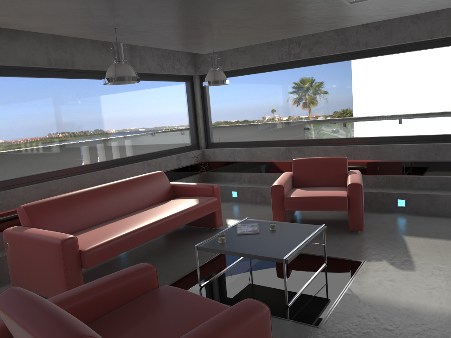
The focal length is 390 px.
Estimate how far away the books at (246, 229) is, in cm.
418.3
